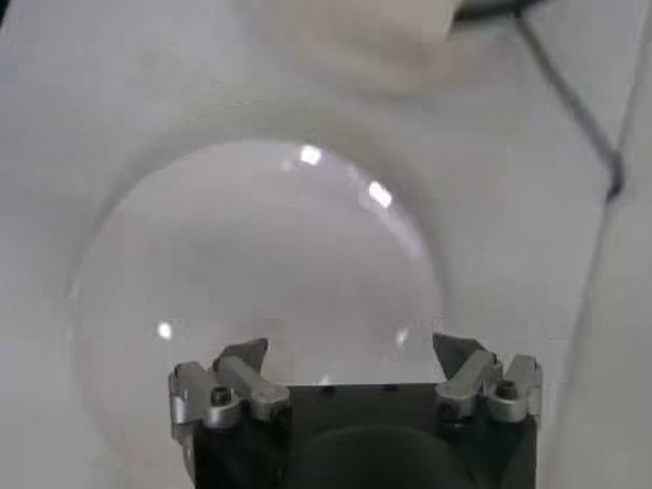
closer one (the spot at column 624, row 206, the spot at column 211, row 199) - The spot at column 211, row 199.
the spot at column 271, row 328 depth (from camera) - 390 mm.
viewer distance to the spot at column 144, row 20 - 394 mm.
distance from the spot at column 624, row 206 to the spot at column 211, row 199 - 424 mm.
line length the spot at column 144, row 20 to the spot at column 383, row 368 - 378 mm.
